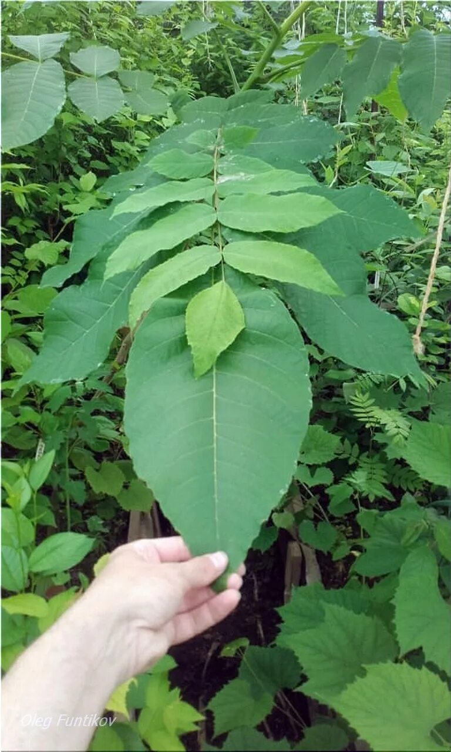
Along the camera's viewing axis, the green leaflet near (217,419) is 66.3 cm out.
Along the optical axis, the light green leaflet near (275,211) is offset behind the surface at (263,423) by 10.4 cm.
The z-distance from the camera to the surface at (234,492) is 63.1 cm.
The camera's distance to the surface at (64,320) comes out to 84.9 cm.
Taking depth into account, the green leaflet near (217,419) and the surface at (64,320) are 27.9 cm apart.
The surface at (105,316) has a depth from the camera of 84.1 cm.
